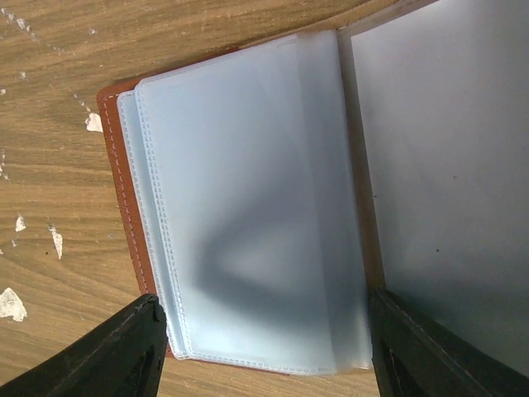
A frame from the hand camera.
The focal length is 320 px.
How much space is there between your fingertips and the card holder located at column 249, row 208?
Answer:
roughly 31mm
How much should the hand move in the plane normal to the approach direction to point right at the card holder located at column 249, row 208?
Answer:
5mm to the left, 27mm up
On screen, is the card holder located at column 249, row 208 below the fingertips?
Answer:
no
